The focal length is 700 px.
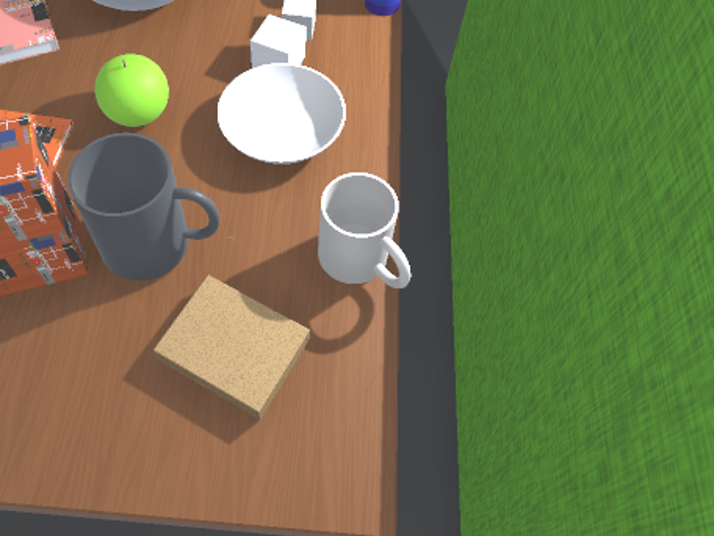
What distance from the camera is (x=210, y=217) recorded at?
1.988 ft

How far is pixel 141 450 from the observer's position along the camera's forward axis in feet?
1.883

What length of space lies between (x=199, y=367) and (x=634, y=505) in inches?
14.82

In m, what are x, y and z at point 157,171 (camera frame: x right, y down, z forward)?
(-0.182, -0.088, 0.625)

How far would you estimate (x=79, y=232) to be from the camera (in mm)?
645

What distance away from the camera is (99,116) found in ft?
2.408

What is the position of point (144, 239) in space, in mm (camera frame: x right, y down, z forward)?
(-182, -25, 587)

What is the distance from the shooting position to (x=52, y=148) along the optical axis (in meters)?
0.697

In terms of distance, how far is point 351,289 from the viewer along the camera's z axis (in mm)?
660

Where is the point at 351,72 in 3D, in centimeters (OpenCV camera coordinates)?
(-0.7, -22.2, 79.0)

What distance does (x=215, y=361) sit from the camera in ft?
1.941

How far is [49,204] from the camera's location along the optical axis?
53.8cm

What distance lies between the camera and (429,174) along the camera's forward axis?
5.256 ft
